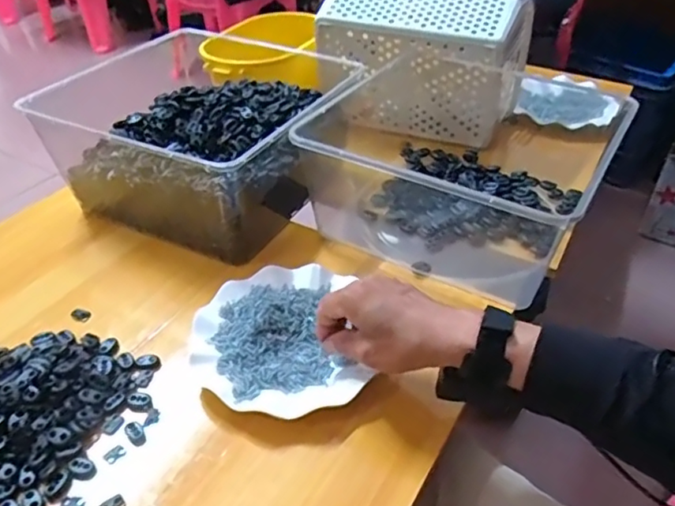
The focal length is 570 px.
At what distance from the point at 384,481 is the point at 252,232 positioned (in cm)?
31.5

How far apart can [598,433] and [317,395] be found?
225 millimetres

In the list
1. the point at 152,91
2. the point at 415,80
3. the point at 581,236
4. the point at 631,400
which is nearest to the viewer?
the point at 631,400

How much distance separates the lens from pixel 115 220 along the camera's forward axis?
715mm

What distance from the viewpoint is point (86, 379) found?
1.664 ft

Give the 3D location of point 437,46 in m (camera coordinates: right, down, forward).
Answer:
(0.134, -0.273, 0.761)

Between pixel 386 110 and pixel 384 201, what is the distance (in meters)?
0.20

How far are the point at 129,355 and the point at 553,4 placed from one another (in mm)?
1241

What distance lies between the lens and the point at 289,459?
1.533 ft

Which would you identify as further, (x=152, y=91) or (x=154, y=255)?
(x=152, y=91)

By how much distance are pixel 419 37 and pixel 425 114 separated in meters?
0.12

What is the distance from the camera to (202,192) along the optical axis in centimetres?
59.6

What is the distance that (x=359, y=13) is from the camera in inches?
31.32

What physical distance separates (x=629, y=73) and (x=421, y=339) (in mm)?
1509

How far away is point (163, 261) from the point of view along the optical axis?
0.67 metres

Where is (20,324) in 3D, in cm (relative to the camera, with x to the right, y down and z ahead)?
(-33.1, 7.6, 60.3)

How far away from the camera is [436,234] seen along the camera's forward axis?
2.265 ft

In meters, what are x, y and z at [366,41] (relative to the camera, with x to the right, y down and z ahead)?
(0.041, -0.292, 0.796)

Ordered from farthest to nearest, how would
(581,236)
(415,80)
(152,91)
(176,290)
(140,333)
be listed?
1. (152,91)
2. (581,236)
3. (415,80)
4. (176,290)
5. (140,333)

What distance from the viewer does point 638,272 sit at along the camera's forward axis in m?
1.52

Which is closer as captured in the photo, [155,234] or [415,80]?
[155,234]

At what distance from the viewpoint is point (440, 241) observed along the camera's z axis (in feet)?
2.25

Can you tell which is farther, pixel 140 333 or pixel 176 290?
pixel 176 290
